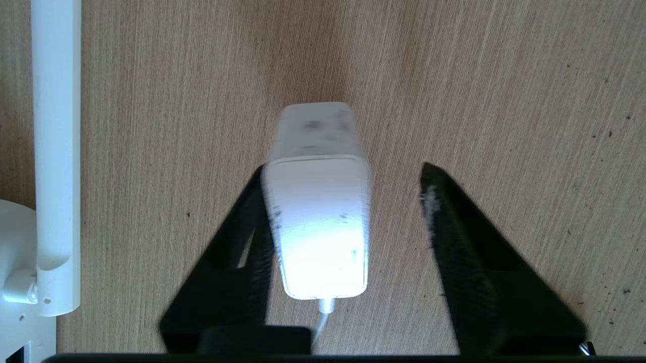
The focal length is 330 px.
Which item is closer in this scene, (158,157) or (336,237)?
(336,237)

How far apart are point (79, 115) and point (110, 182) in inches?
1.37

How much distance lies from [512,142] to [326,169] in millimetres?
109

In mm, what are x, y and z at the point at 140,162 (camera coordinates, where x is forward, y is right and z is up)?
(163, -91, 12)

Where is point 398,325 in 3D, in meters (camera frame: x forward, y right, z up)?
(0.178, 0.041, -0.076)

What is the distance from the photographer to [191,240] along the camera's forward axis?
0.559ft

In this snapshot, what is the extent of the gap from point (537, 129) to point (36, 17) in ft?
0.754

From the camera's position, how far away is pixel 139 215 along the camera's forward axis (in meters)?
0.168

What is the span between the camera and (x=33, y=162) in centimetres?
16.1

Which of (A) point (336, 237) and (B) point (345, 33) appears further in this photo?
(B) point (345, 33)

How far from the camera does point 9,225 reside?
6.20 inches

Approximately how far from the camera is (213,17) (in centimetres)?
14.8

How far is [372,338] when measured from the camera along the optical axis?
18.0 cm

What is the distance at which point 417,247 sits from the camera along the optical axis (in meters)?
0.168

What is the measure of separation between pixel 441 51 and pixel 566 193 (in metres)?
0.094

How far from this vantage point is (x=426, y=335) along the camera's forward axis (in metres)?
0.179

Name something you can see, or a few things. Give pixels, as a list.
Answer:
- adapter (318, 216)
